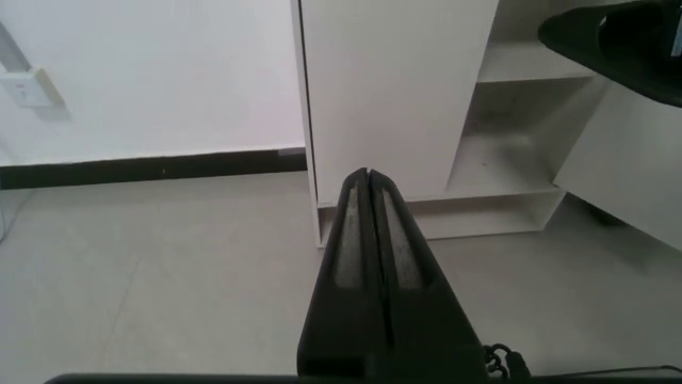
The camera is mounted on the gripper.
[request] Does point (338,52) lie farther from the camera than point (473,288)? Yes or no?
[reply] No.
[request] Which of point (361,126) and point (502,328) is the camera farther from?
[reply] point (502,328)
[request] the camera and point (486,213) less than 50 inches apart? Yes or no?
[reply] Yes.
